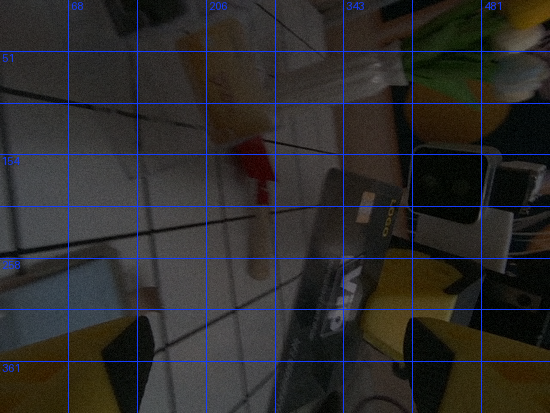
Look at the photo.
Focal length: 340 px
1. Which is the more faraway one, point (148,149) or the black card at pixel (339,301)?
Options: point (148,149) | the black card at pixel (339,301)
point (148,149)
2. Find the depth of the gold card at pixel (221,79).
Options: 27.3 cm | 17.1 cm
27.3 cm
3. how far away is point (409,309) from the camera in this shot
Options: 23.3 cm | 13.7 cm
13.7 cm
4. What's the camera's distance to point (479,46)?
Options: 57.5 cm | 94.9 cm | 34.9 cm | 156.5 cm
34.9 cm
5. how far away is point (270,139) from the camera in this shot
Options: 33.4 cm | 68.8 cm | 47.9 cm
47.9 cm
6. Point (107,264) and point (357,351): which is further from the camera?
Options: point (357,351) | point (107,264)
point (107,264)
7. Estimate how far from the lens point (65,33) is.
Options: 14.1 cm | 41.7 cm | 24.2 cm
24.2 cm
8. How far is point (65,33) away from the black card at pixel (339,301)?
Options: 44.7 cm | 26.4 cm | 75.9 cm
26.4 cm
